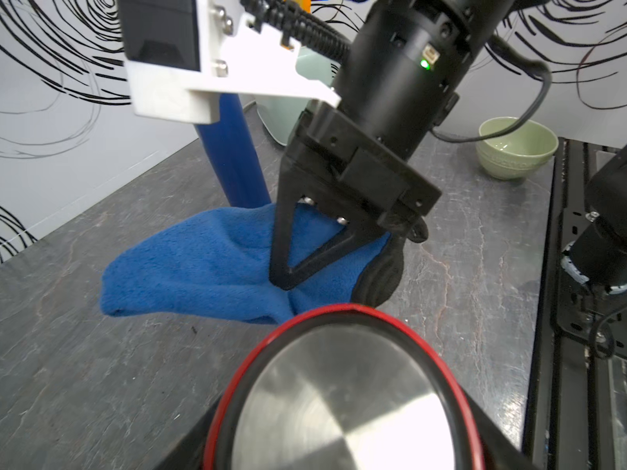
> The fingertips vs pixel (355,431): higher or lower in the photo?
higher
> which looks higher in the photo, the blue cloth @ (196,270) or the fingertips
the blue cloth @ (196,270)
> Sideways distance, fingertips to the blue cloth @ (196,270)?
left 7.8 centimeters
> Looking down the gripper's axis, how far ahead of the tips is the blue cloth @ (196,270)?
5.6 centimeters
